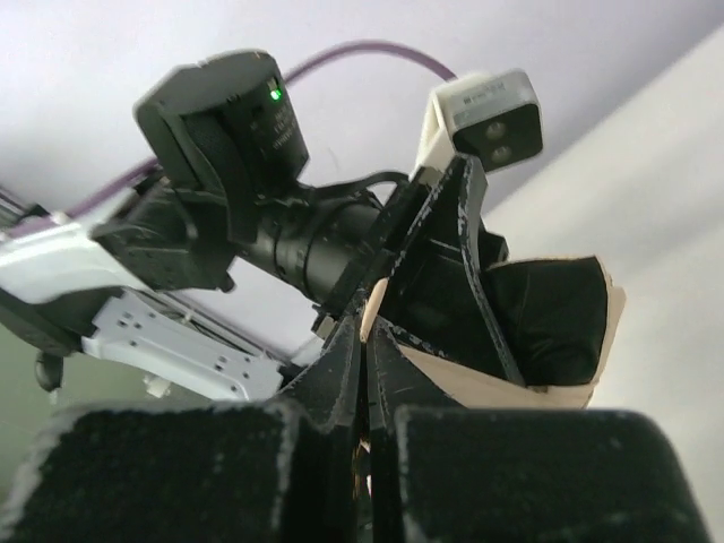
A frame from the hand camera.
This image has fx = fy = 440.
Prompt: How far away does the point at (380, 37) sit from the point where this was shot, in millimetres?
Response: 561 millimetres.

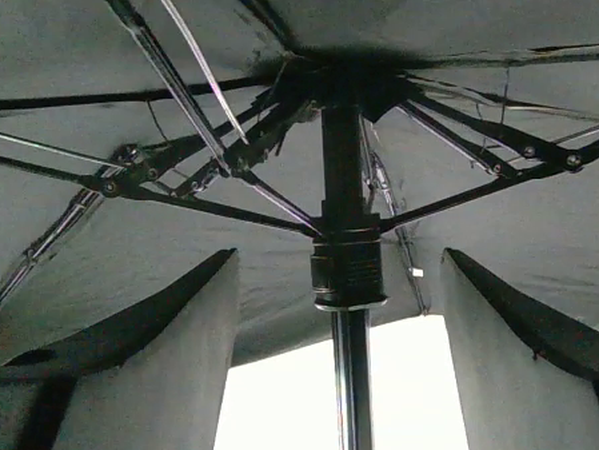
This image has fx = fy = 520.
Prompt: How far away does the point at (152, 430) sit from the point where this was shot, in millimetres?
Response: 88 millimetres.

